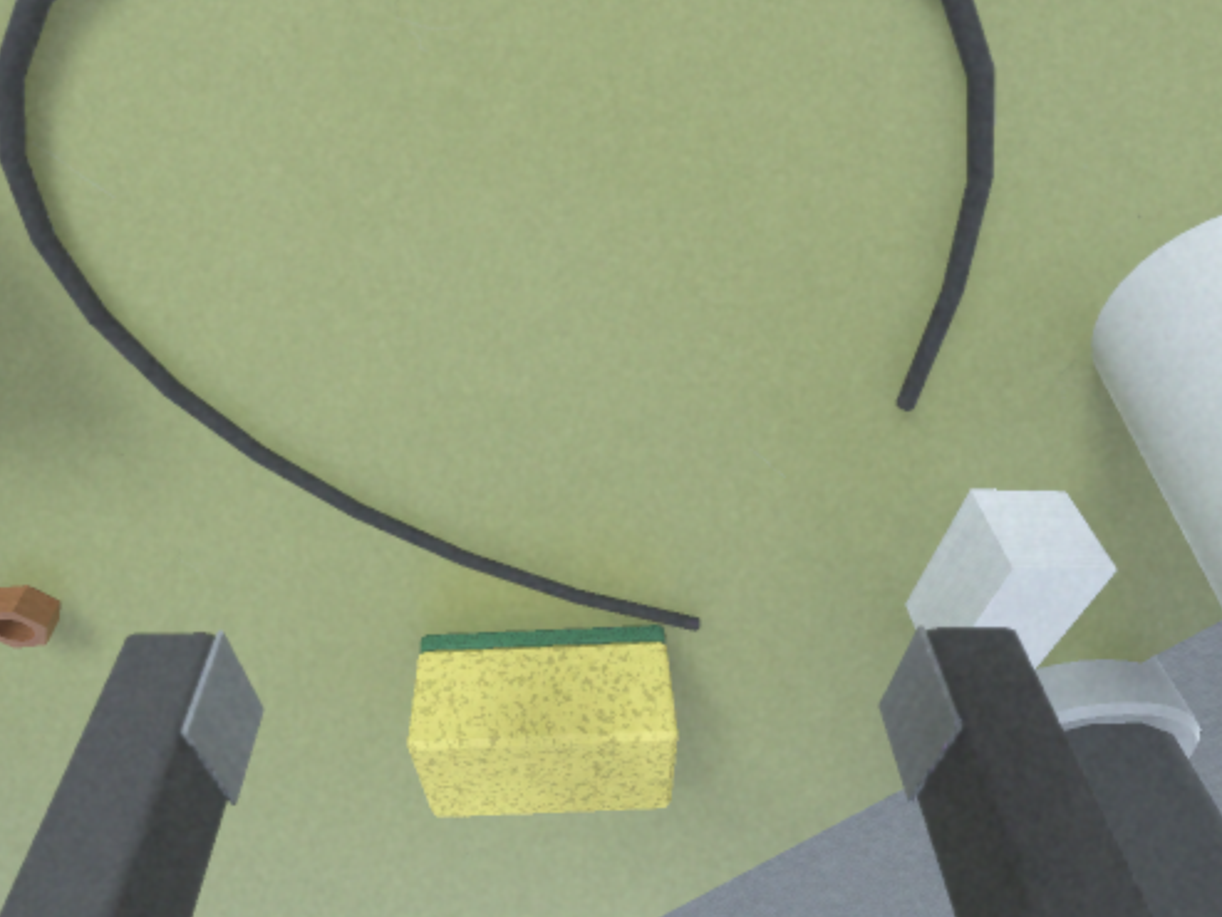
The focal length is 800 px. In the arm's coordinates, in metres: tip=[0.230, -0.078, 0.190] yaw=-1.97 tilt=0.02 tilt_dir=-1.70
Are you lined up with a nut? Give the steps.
Nut: at (23, 608)
Where the gripper would land: (560, 307)
Offset right in the image ~ -0.170 m
Offset up in the image ~ -0.104 m
Image right, in the arm's axes = (cos(yaw), sin(yaw)) = (cos(-1.97), sin(-1.97)) = (-0.389, -0.921)
Image up, in the arm's axes = (-sin(yaw), cos(yaw)) = (0.921, -0.389)
Move = offset right * image right + offset up * image up = -0.170 * (-0.389, -0.921) + (-0.104) * (0.921, -0.389) = (-0.030, 0.197) m
Goal = tip + move = (0.230, -0.078) + (-0.030, 0.197) = (0.200, 0.119) m
Distance to move = sqrt((-0.030)**2 + 0.197**2) = 0.199 m
Lined up (within 0.02 m)? 0.199 >= 0.02, so no
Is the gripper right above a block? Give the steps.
Block: at (1012, 568)
Where the gripper would land: (560, 307)
Offset right in the image ~ 0.121 m
Offset up in the image ~ -0.067 m
Image right, in the arm's axes = (cos(yaw), sin(yaw)) = (cos(-1.97), sin(-1.97)) = (-0.389, -0.921)
Image up, in the arm's axes = (-sin(yaw), cos(yaw)) = (0.921, -0.389)
Move = offset right * image right + offset up * image up = 0.121 * (-0.389, -0.921) + (-0.067) * (0.921, -0.389) = (-0.109, -0.085) m
Goal = tip + move = (0.230, -0.078) + (-0.109, -0.085) = (0.121, -0.163) m
Distance to move = sqrt((-0.109)**2 + (-0.085)**2) = 0.138 m
Lined up (within 0.02 m)? 0.138 >= 0.02, so no
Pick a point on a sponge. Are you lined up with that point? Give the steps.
Sponge: at (544, 722)
Where the gripper would land: (560, 307)
Offset right in the image ~ -0.007 m
Offset up in the image ~ -0.134 m
Image right, in the arm's axes = (cos(yaw), sin(yaw)) = (cos(-1.97), sin(-1.97)) = (-0.389, -0.921)
Image up, in the arm's axes = (-sin(yaw), cos(yaw)) = (0.921, -0.389)
Move = offset right * image right + offset up * image up = -0.007 * (-0.389, -0.921) + (-0.134) * (0.921, -0.389) = (-0.121, 0.059) m
Goal = tip + move = (0.230, -0.078) + (-0.121, 0.059) = (0.109, -0.019) m
Distance to move = sqrt((-0.121)**2 + 0.059**2) = 0.135 m
Lined up (within 0.02 m)? 0.135 >= 0.02, so no
